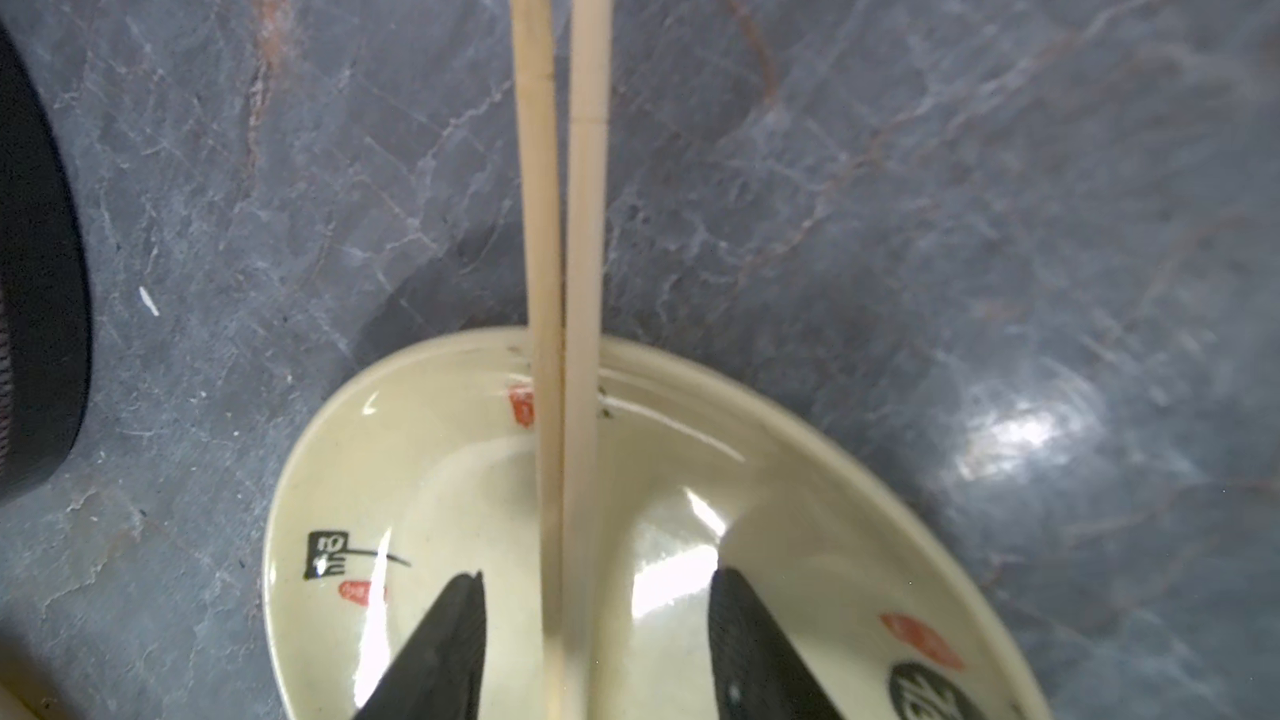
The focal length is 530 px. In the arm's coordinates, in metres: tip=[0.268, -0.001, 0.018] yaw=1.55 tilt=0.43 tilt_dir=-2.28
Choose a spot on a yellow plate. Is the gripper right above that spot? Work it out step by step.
Yellow plate: pixel (407, 486)
Spot straight below the gripper: (611, 572)
Gap right in the image ≈ -0.042 m
Gap up in the image ≈ 0.010 m
Image right, in the arm's axes = (cos(yaw), sin(yaw)) = (cos(1.55), sin(1.55)) = (0.021, 1.000)
Image up, in the arm's axes = (-sin(yaw), cos(yaw)) = (-1.000, 0.021)
Move = gap right × image right + gap up × image up = -0.042 × (0.021, 1.000) + 0.010 × (-1.000, 0.021) = (-0.011, -0.042) m
Target = tip + move = (0.268, -0.001) + (-0.011, -0.042) = (0.257, -0.043) m
Length of the move = √((-0.011)² + (-0.042)²) = 0.043 m
Lined up (within 0.02 m)? 0.043 ≥ 0.02, so no
